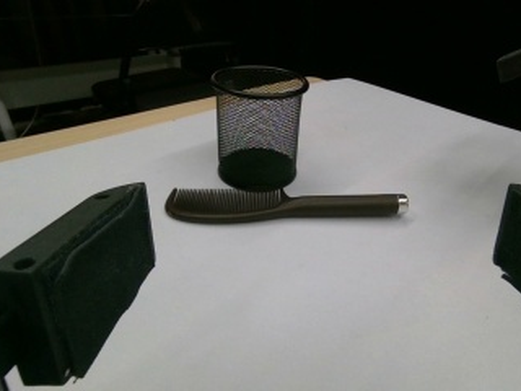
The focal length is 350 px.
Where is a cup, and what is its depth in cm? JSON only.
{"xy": [266, 119], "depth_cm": 30.9}
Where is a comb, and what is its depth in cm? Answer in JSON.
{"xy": [196, 206], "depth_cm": 31.6}
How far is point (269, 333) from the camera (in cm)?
22.2
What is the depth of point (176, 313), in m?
0.228
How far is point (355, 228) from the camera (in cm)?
31.7
